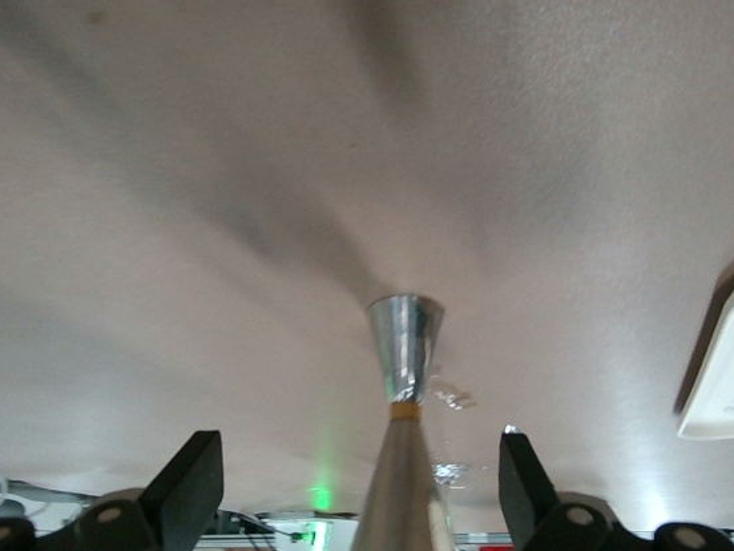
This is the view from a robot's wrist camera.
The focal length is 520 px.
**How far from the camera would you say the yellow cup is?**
no yellow cup in this image

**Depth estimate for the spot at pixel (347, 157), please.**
166 mm

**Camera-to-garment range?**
not in view

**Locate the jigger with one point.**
(403, 479)

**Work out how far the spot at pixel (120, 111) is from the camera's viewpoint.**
152 mm

